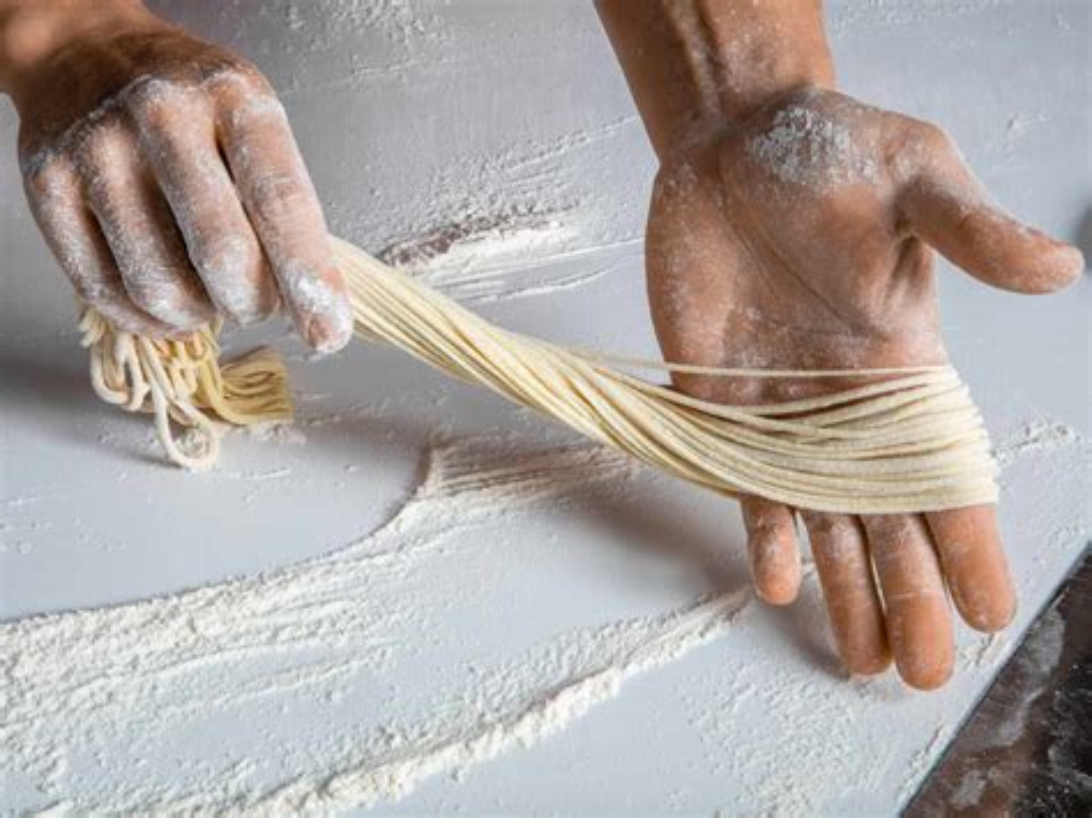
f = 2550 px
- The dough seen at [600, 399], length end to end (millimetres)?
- 290mm
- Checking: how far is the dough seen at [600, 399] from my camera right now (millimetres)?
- 820mm
